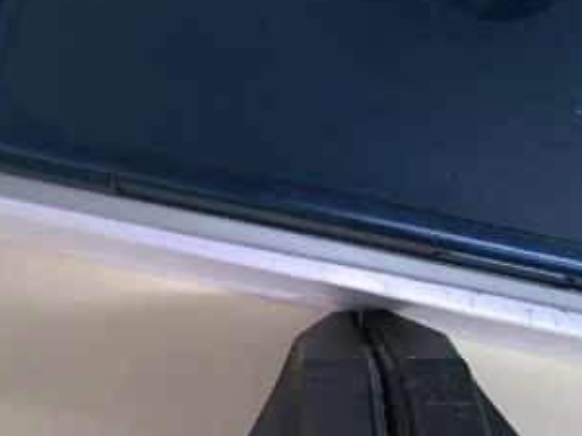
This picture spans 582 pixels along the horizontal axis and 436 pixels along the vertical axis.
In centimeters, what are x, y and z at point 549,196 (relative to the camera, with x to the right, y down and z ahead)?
(3.0, -0.2, 8.8)

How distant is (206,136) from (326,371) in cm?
2.9

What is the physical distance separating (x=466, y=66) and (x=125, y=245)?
0.149ft

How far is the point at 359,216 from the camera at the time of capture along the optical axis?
0.085 m

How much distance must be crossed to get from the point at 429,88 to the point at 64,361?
5.9 centimetres

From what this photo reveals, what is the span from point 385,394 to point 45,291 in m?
0.053

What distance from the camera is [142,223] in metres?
0.087

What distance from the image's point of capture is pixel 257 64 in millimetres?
90

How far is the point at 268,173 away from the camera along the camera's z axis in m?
0.086

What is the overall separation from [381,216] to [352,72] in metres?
0.018

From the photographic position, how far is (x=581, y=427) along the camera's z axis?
0.106m

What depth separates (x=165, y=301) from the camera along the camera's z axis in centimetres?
10.5

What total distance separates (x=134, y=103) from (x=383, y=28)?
0.100ft

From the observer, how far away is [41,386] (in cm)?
10.1

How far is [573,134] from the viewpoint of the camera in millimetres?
90

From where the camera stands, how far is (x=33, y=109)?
0.086 metres

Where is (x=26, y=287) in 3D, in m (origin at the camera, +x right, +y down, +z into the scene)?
(-0.036, 0.010, 0.105)

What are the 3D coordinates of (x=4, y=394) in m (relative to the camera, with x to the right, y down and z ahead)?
(-0.038, 0.024, 0.101)
